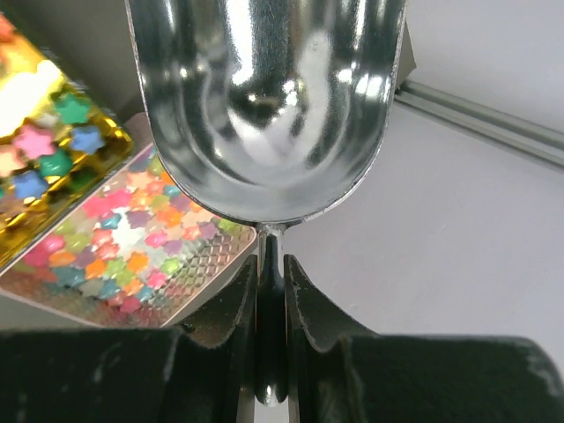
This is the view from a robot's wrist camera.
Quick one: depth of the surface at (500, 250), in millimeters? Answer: 387 millimeters
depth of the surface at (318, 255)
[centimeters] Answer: 48.7 centimeters
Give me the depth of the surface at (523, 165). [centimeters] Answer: 41.4 centimeters
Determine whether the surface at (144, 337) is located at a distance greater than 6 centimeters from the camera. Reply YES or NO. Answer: NO
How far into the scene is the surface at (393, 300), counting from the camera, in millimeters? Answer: 417 millimeters
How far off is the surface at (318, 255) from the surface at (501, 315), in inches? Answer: 8.9 inches
